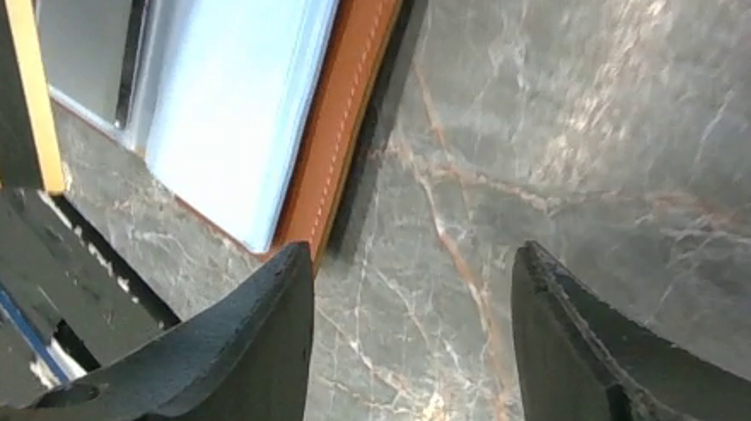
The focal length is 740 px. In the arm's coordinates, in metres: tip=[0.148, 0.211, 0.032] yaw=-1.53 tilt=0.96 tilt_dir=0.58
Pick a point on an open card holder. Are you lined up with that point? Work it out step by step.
Open card holder: pixel (374, 0)
Going straight down, the gripper lands at: (485, 234)
Error right in the picture ~ -0.024 m
Error up in the picture ~ 0.054 m
Picture right, in the arm's axes = (cos(yaw), sin(yaw)) = (cos(-1.53), sin(-1.53)) = (0.041, -0.999)
Picture up, in the arm's axes = (-sin(yaw), cos(yaw)) = (0.999, 0.041)
Move = error right * picture right + error up * picture up = -0.024 * (0.041, -0.999) + 0.054 * (0.999, 0.041) = (0.053, 0.026) m
Goal = tip + move = (0.148, 0.211) + (0.053, 0.026) = (0.201, 0.237) m
Distance to move = sqrt(0.053**2 + 0.026**2) = 0.059 m
Lined up (within 0.02 m)? 0.059 >= 0.02, so no
